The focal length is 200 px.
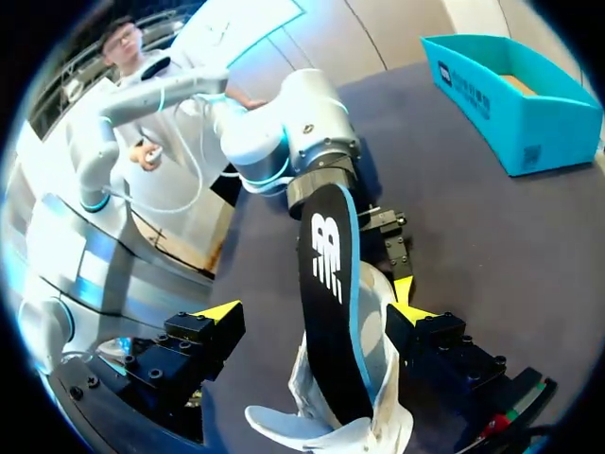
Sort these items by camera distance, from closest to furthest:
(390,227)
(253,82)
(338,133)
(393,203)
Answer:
(390,227) < (338,133) < (393,203) < (253,82)

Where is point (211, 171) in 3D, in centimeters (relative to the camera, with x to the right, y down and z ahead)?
(-39.0, -22.9, 64.8)

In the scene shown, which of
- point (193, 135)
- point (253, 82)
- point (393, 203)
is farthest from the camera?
point (253, 82)

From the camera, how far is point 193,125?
0.48 metres

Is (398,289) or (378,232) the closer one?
(398,289)

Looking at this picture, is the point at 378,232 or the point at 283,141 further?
the point at 283,141

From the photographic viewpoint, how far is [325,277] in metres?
0.13

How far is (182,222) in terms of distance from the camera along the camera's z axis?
1.94 m

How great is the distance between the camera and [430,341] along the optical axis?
62 millimetres

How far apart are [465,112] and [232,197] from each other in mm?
825

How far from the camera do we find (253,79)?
1.52 m

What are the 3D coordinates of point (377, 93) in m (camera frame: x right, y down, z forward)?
(0.179, -0.403, 0.452)

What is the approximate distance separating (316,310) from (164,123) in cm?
73.6

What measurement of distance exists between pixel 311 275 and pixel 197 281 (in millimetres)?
788

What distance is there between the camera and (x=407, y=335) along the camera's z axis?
7.8 cm

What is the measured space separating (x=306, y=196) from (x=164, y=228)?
2294mm

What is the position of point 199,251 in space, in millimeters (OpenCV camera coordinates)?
(-1379, 218, 2087)

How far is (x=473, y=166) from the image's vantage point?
0.23 meters

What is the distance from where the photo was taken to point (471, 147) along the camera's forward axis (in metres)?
0.24

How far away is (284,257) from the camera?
0.36m

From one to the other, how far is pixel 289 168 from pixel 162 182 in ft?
7.32

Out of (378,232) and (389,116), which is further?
(389,116)

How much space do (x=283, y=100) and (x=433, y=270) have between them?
32.1cm
